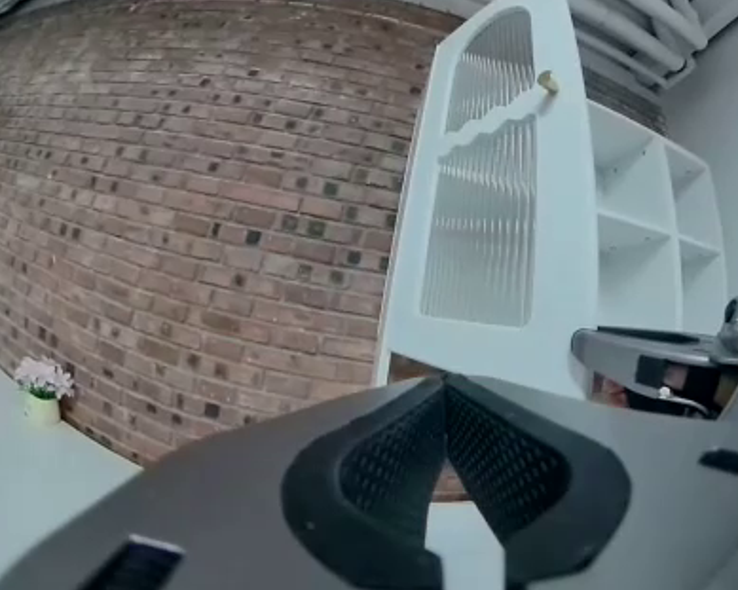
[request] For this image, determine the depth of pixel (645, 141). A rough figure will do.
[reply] roughly 491 mm
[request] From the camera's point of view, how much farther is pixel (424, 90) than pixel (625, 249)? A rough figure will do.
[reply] roughly 159 mm
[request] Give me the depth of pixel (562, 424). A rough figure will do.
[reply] roughly 70 mm
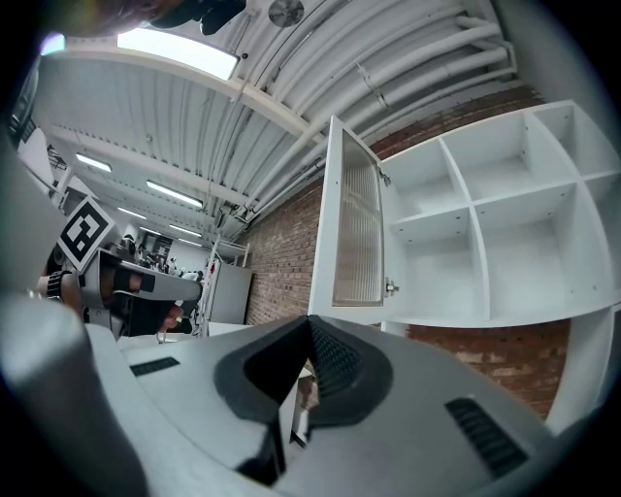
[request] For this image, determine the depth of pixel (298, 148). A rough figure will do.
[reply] roughly 1181 mm
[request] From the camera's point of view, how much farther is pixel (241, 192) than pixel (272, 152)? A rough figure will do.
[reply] roughly 952 mm
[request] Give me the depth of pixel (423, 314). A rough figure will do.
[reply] roughly 465 mm
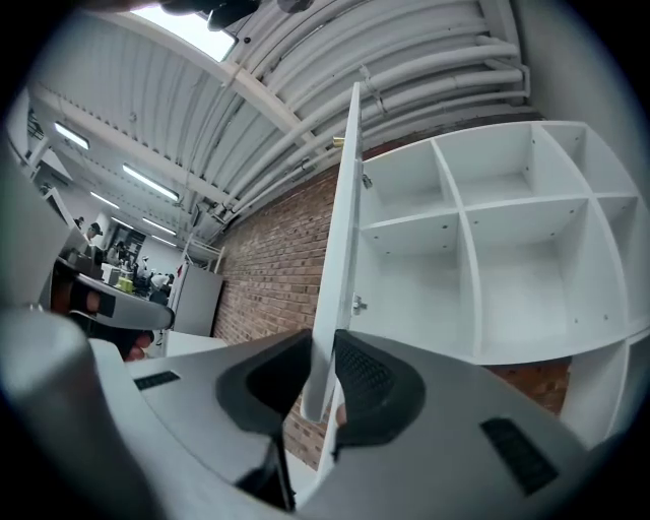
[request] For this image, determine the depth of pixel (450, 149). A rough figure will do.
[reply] roughly 380 mm
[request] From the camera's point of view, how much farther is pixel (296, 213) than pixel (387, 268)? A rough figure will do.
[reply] roughly 780 mm
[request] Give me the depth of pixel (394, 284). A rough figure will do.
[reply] roughly 519 mm
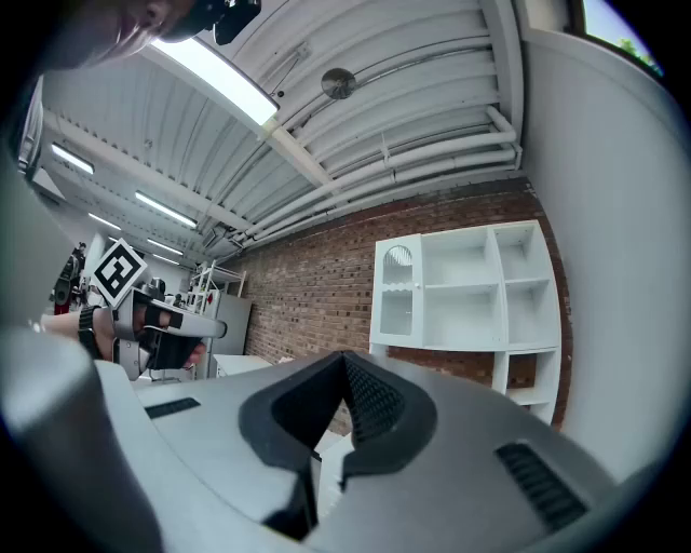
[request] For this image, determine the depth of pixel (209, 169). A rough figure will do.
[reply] roughly 1551 mm
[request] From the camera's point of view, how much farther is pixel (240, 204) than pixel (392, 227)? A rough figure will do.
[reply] roughly 894 mm
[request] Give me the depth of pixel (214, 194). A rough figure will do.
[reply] roughly 2028 mm
